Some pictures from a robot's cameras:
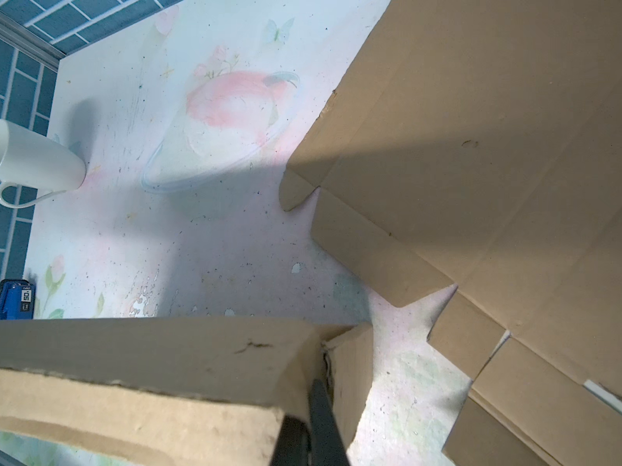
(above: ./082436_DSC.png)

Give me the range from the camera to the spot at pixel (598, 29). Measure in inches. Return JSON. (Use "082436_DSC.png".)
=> {"value_in": 8.9}
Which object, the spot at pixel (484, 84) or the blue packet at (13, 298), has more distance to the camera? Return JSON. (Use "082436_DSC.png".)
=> {"value": "blue packet at (13, 298)"}
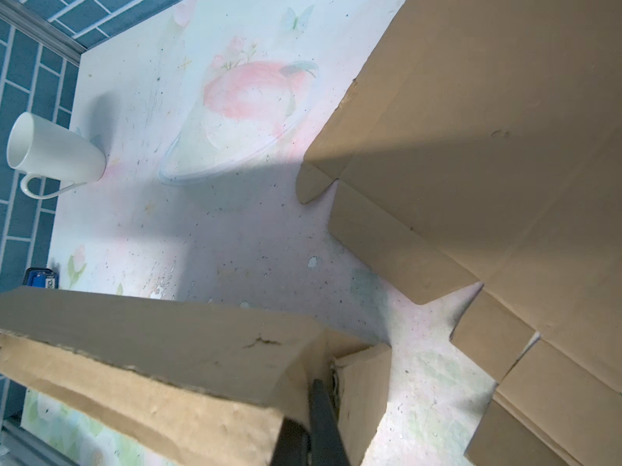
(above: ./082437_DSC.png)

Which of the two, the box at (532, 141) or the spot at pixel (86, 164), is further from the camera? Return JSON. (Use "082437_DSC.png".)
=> {"value": "spot at pixel (86, 164)"}
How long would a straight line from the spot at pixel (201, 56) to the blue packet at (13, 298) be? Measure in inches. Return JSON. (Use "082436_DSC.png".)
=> {"value_in": 19.5}
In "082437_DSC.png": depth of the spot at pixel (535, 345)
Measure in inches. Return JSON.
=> {"value_in": 7.8}
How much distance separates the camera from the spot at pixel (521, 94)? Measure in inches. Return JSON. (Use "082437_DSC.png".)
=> {"value_in": 9.1}
